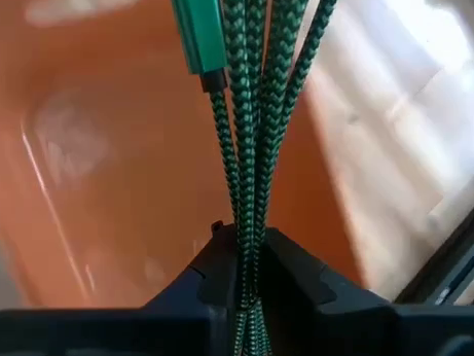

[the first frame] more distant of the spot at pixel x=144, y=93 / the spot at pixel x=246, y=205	spot at pixel x=144, y=93
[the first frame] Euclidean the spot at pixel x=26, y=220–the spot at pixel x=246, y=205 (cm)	14.2
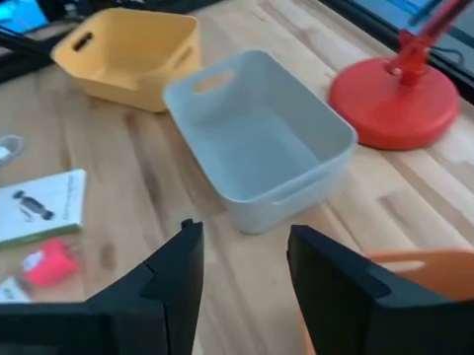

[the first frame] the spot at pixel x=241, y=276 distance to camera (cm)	8.8
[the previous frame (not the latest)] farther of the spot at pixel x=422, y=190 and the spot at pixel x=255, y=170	spot at pixel x=422, y=190
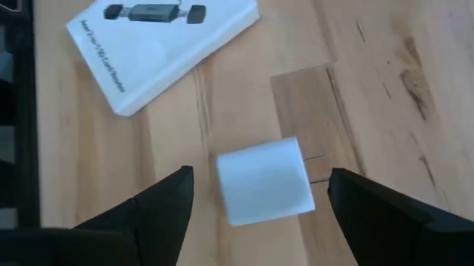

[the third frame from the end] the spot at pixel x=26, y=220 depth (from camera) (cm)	16.7
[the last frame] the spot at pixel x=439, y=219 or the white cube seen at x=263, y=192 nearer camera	spot at pixel x=439, y=219
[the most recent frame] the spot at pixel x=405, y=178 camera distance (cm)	13.1
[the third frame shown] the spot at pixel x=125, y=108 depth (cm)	16.3
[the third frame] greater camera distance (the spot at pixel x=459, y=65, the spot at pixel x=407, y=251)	spot at pixel x=459, y=65
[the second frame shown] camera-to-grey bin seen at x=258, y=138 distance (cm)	41.5
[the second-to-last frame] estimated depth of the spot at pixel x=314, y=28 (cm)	54.8
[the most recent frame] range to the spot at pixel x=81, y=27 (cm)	17.5
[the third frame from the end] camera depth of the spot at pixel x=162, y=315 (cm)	3.5
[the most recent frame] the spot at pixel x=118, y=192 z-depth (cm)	16.7
